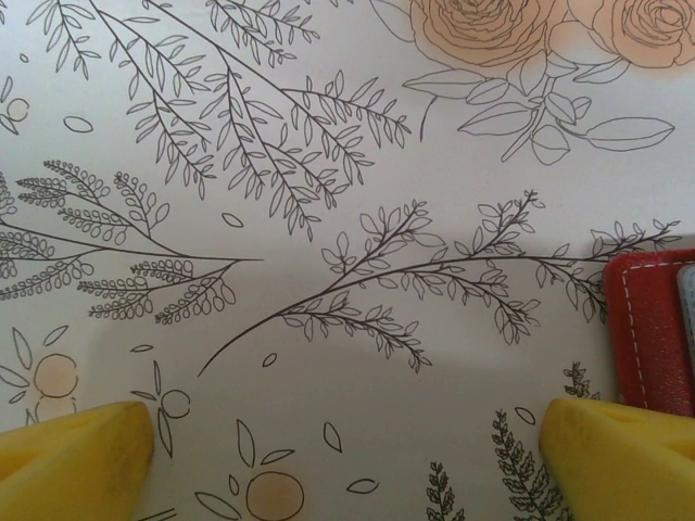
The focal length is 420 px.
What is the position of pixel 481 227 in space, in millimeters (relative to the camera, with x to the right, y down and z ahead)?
(30, -8, 98)

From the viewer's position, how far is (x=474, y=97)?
0.335 feet

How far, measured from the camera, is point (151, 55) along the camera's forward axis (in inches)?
4.20

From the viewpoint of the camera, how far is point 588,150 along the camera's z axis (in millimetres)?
99

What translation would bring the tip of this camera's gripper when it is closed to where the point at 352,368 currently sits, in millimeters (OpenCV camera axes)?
(-2, -10, 2)

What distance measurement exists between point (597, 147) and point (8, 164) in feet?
0.47

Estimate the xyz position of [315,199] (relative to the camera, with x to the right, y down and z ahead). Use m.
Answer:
(-0.008, -0.015, 0.101)

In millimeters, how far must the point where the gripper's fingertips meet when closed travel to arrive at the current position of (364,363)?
12

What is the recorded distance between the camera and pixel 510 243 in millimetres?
97

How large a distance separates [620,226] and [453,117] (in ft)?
0.15

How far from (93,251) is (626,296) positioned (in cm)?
12.2

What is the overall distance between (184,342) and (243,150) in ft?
0.16

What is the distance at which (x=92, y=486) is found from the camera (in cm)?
7.3

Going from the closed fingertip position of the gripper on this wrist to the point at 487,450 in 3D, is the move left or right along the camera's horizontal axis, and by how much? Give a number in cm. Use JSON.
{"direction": "right", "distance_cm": 2.8}

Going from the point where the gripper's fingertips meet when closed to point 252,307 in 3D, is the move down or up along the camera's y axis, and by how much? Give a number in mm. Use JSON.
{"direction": "up", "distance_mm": 24}

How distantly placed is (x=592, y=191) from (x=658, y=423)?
5.1cm

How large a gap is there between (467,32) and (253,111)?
57 millimetres

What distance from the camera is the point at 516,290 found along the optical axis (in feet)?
0.32

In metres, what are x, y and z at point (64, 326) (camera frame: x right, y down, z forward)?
(-0.068, 0.015, 0.099)

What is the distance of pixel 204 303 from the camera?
99 mm

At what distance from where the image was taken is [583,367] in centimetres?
9.3

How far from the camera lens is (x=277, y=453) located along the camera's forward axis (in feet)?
0.31
